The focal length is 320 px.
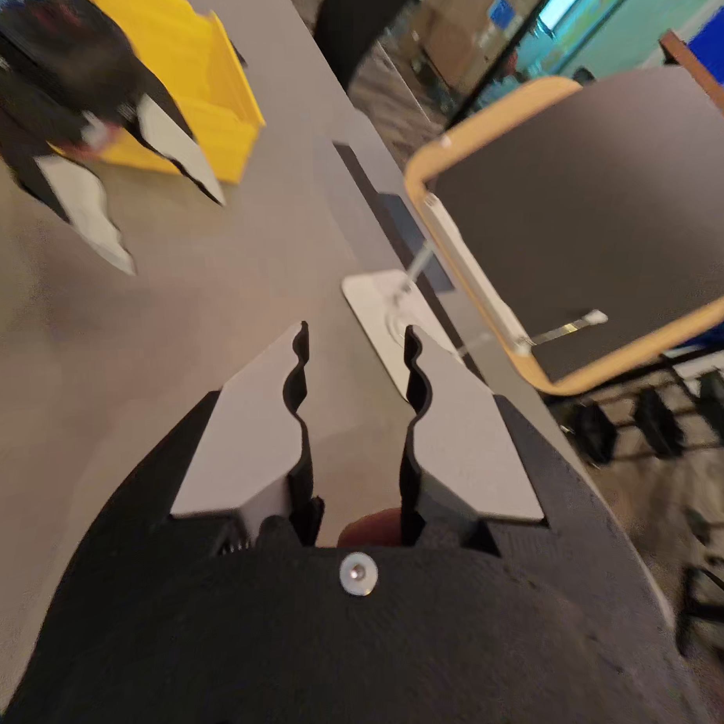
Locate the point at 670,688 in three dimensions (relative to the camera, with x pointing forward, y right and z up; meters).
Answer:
(0.044, 0.041, -0.044)

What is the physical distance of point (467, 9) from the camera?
2.845 m

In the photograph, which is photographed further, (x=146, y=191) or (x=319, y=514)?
(x=146, y=191)

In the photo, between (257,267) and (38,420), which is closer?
(38,420)

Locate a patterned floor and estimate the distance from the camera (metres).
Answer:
(392, 99), 2.768 metres

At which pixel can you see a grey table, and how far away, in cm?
[233,290], 38.8 cm

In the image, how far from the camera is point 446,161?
0.390 m

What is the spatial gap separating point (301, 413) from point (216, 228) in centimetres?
27.3

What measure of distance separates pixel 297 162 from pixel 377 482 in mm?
555

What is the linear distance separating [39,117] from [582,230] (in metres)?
0.476

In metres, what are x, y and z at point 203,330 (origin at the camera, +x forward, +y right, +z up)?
(0.348, -0.178, 0.035)

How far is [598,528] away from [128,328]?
37.8 cm

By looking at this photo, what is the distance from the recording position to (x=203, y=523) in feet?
0.196

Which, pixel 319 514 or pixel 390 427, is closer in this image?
pixel 319 514

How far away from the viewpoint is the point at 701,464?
2925 mm

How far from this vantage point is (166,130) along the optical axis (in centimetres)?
23.7

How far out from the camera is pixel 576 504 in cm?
6.5

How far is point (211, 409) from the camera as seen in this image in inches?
3.36

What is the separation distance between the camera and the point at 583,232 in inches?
14.14
